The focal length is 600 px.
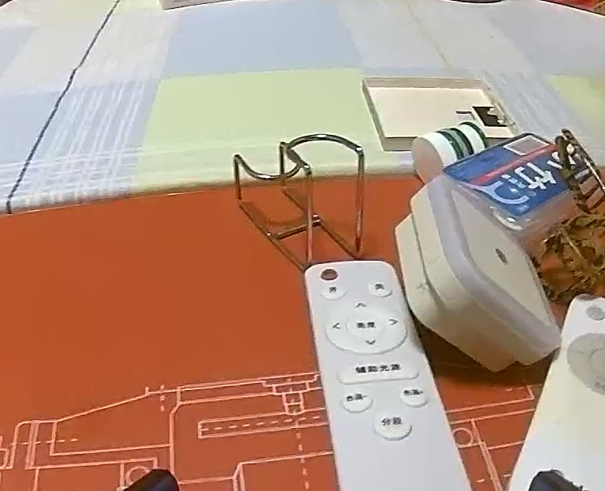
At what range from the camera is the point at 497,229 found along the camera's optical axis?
0.234m

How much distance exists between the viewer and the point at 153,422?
20.6 cm

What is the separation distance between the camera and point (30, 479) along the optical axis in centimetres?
18.6

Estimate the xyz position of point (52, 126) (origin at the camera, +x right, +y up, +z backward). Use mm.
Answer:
(-165, 83, -374)

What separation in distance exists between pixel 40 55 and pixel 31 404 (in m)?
0.367

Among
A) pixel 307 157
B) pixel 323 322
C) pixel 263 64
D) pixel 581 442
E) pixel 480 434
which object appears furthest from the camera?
pixel 263 64

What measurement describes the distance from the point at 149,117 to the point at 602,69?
373 millimetres

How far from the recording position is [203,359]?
0.751ft

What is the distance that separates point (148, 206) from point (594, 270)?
216 mm

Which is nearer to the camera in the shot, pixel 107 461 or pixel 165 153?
pixel 107 461

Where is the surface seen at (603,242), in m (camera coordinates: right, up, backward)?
(0.129, 0.004, -0.239)

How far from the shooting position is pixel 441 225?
205 mm

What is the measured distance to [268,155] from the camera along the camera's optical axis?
338 mm

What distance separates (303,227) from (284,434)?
0.380 ft

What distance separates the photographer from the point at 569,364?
0.673 feet

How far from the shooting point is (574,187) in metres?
0.272

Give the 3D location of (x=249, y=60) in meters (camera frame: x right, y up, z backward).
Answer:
(-0.041, 0.139, -0.442)

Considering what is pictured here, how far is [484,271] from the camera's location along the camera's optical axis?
0.193 meters

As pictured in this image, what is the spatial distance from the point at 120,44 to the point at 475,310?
0.403 m

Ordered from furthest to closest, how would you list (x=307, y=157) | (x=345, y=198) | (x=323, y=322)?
1. (x=307, y=157)
2. (x=345, y=198)
3. (x=323, y=322)

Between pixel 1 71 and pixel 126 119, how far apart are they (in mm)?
175

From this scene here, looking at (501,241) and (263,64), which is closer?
(501,241)

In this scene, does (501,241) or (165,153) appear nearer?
(501,241)
